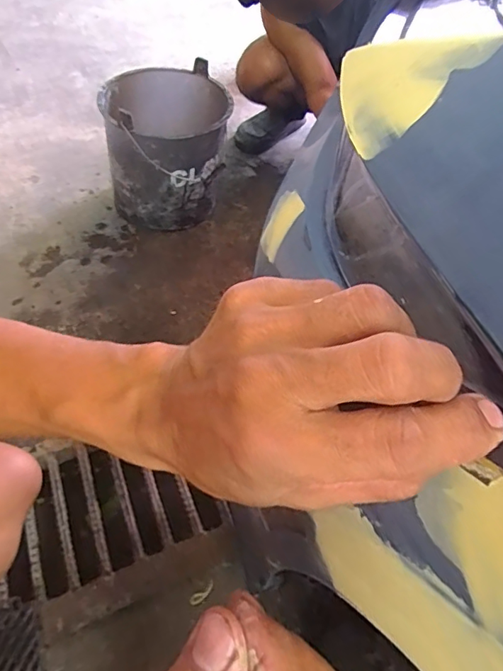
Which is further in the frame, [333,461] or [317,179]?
[317,179]

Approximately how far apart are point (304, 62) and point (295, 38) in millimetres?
79

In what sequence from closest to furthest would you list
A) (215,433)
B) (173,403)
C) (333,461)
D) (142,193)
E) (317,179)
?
(333,461) → (215,433) → (173,403) → (317,179) → (142,193)

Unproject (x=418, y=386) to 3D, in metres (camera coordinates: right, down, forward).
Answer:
(0.051, 0.014, 0.164)

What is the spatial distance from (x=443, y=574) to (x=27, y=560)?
74.5 cm

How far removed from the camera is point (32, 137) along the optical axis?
4.423 feet

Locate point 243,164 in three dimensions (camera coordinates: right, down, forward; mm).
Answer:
(-23, -493, 1362)

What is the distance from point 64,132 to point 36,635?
1242 mm

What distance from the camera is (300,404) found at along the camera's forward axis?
0.580 ft

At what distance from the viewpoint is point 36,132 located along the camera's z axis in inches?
53.86

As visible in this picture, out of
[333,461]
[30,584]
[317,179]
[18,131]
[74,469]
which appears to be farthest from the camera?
[18,131]

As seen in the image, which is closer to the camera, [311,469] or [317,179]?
[311,469]

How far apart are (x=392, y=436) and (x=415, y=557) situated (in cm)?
12.1

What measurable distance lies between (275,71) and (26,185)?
71.3 cm

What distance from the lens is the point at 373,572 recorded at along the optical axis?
0.31 metres

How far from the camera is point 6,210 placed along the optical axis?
46.44 inches

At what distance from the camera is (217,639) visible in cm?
18.9

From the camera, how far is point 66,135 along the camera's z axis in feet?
4.50

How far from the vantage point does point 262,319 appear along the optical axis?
0.644 ft

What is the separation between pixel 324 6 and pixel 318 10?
16 mm

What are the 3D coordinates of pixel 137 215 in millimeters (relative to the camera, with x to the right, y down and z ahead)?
(-275, -291, 1146)

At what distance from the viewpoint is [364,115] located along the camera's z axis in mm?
281

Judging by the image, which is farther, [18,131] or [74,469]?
[18,131]
